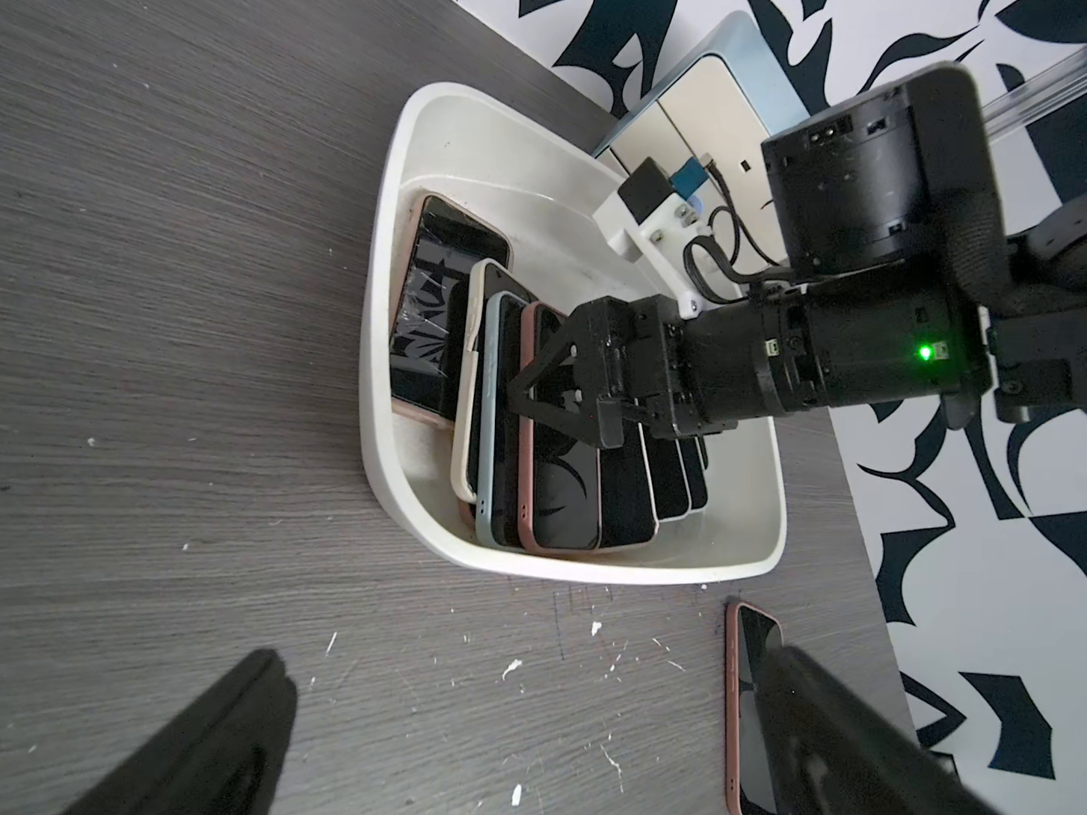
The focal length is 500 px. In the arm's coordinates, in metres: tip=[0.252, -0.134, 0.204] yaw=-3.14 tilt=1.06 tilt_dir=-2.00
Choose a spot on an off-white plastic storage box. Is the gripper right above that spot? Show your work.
Off-white plastic storage box: pixel (469, 152)
Going straight down, the gripper lands at: (271, 662)
Error right in the picture ≈ 0.061 m
Error up in the picture ≈ 0.306 m
Picture right, in the arm's axes = (cos(yaw), sin(yaw)) = (cos(-3.14), sin(-3.14)) = (-1.000, -0.002)
Picture up, in the arm's axes = (-sin(yaw), cos(yaw)) = (0.002, -1.000)
Move = error right × picture right + error up × picture up = 0.061 × (-1.000, -0.002) + 0.306 × (0.002, -1.000) = (-0.060, -0.306) m
Goal = tip + move = (0.252, -0.134) + (-0.060, -0.306) = (0.192, -0.440) m
Length of the move = √((-0.060)² + (-0.306)²) = 0.312 m
Lined up (within 0.02 m)? 0.312 ≥ 0.02, so no
